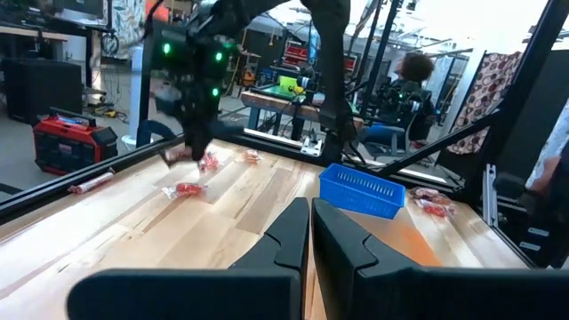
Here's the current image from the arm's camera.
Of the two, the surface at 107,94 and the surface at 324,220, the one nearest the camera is the surface at 324,220.
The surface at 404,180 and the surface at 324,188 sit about 32.2 cm from each other.
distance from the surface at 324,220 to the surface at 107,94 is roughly 463.1 cm
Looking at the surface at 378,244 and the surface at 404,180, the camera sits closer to the surface at 378,244.
